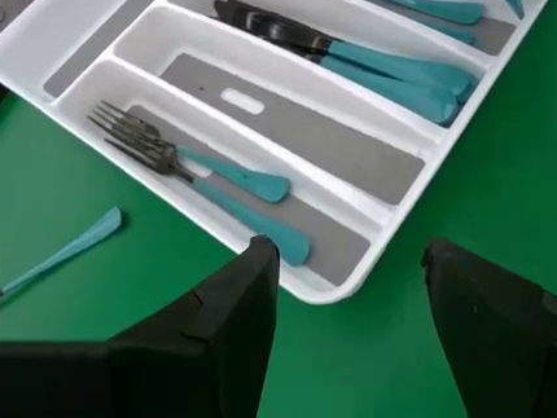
1. Counting objects from the left edge of the photo, would the spoon seen at (463,12) be counted before the fork seen at (137,144)?
No.
2. If the arm on the image's right takes whichever of the two is further right, which does it take, the spoon seen at (463,12) or the teal handle seen at (290,241)?
The spoon.
3. In a horizontally mirrored copy of this shot, the teal handle seen at (290,241) sits on which side of the fork seen at (137,144), left or right?
Left.
4. Sorting by position in the frame with the lowest in the image listed first, which of the teal handle seen at (290,241) or the fork seen at (137,144) comes first?
The teal handle.
